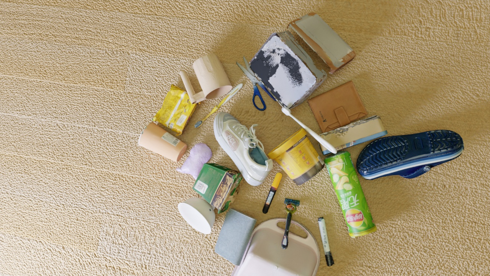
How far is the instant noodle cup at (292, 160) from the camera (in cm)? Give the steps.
Edge pixels: (284, 140), (312, 177)
Real size across the view: about 12.3 cm
Apparent size = sqrt((312 - 284)^2 + (177 - 140)^2) = 46 px
Focal length: about 350 px
Distance from the camera = focal length * real size / apparent size = 350 * 12.3 / 46 = 93.6 cm
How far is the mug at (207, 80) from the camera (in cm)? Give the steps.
Edge pixels: (185, 88), (224, 70)
Real size across the view: about 12.3 cm
Apparent size = sqrt((224 - 185)^2 + (88 - 70)^2) = 43 px
Distance from the camera = focal length * real size / apparent size = 350 * 12.3 / 43 = 100.1 cm
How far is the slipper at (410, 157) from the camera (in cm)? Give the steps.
Edge pixels: (356, 163), (463, 148)
Real size across the view: about 27.7 cm
Apparent size = sqrt((463 - 356)^2 + (163 - 148)^2) = 108 px
Distance from the camera = focal length * real size / apparent size = 350 * 27.7 / 108 = 89.8 cm
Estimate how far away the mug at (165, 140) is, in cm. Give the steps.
Edge pixels: (142, 131), (181, 157)
Real size across the view: about 13.7 cm
Apparent size = sqrt((181 - 142)^2 + (157 - 131)^2) = 47 px
Distance from the camera = focal length * real size / apparent size = 350 * 13.7 / 47 = 102.0 cm
